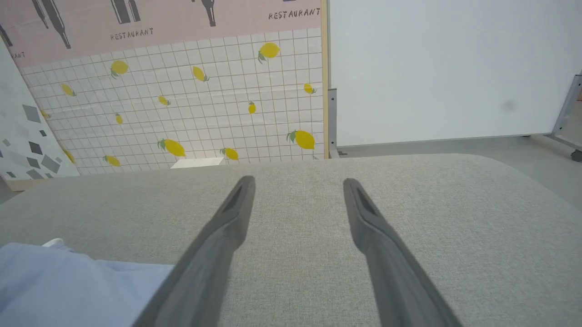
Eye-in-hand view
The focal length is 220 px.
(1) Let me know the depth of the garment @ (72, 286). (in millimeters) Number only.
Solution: 226
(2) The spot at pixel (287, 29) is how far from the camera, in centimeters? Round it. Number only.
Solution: 72
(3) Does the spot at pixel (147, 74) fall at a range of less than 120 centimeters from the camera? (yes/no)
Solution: yes
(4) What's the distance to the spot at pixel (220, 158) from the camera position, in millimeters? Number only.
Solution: 958
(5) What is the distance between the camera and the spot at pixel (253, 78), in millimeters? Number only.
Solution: 802
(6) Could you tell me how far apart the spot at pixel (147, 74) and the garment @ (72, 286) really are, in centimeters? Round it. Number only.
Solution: 81
